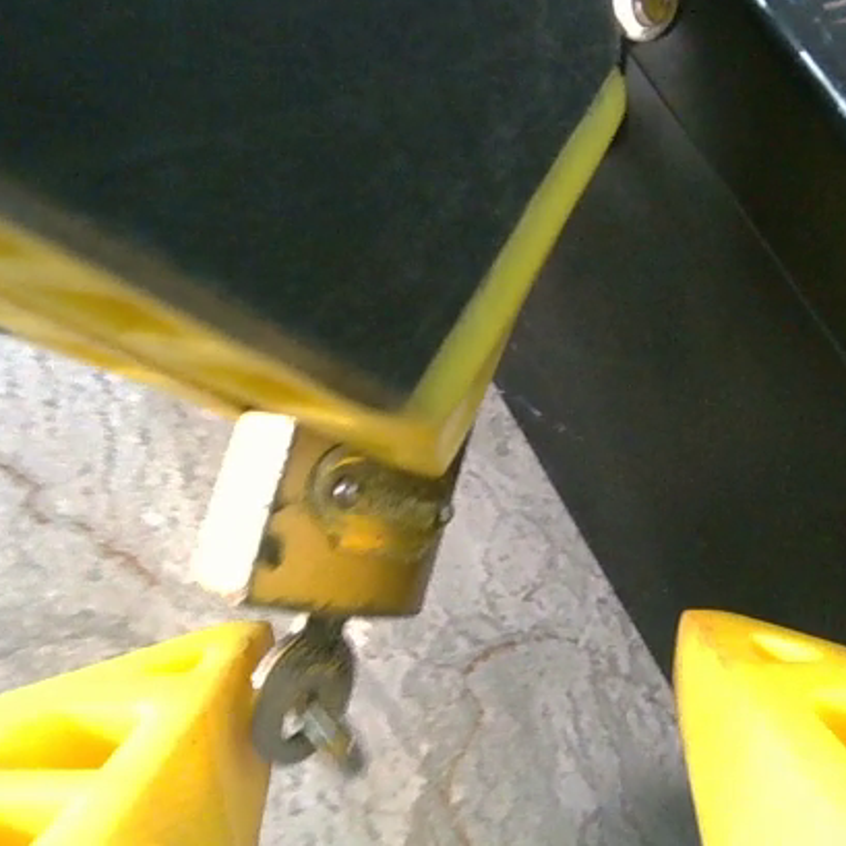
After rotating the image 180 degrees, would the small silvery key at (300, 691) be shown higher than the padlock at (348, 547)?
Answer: Yes
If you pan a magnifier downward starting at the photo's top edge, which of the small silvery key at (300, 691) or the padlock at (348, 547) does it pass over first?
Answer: The padlock
